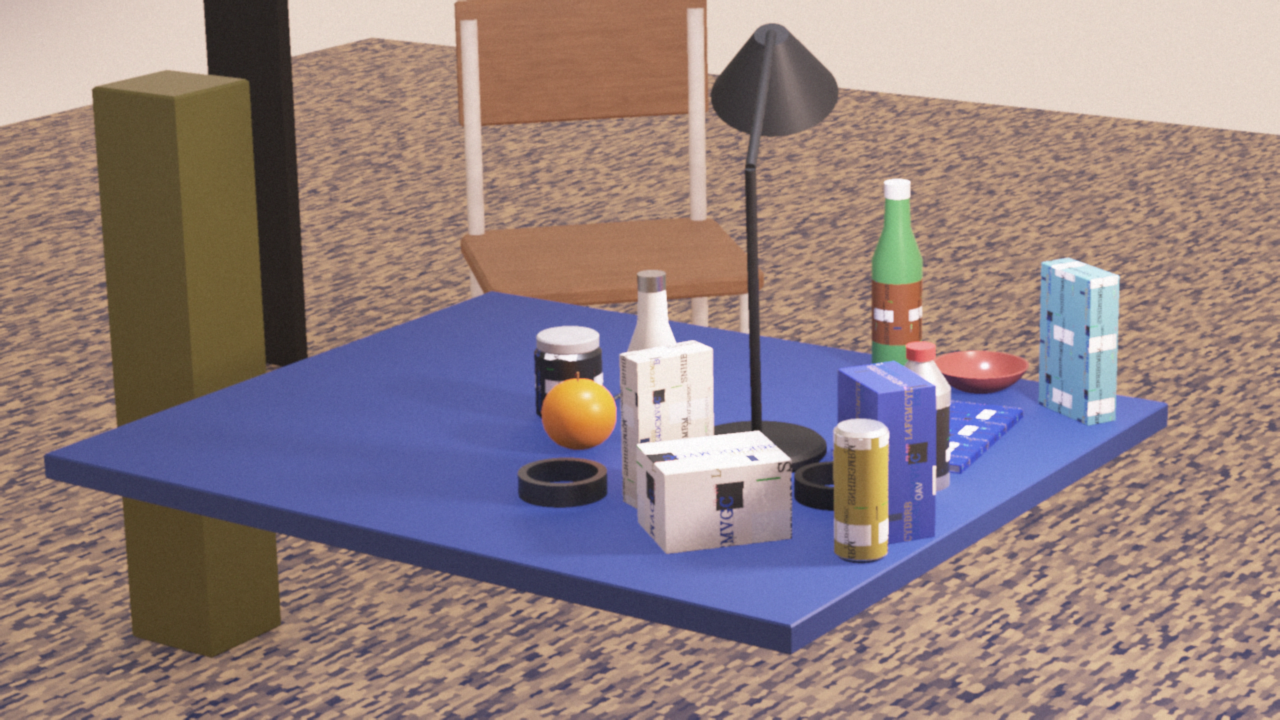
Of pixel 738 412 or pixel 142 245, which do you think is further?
pixel 142 245

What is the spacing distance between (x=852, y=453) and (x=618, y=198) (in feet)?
14.198

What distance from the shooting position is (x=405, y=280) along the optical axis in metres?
6.352

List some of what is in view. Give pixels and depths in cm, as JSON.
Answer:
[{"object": "box", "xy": [714, 492], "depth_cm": 285.0}, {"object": "bowl", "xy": [981, 370], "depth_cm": 340.9}]

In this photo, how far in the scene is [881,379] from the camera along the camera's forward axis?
9.389ft

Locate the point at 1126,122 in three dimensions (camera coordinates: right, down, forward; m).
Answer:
(1.323, -0.646, 7.825)

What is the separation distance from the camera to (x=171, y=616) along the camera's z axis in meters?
4.278

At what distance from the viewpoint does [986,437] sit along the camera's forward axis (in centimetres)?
316.0

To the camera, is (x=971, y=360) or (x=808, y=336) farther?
(x=808, y=336)

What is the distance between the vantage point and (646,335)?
9.836 feet

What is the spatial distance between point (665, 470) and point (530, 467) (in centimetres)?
25.2

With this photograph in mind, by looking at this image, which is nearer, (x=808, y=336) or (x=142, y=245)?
(x=142, y=245)

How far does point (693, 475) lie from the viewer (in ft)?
9.313

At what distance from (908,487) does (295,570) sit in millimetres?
1939

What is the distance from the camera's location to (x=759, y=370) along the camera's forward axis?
309.7 centimetres

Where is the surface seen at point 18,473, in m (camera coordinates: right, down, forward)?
(-1.103, 0.201, 5.107)

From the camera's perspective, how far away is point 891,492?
9.360 ft

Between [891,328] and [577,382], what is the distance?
442mm
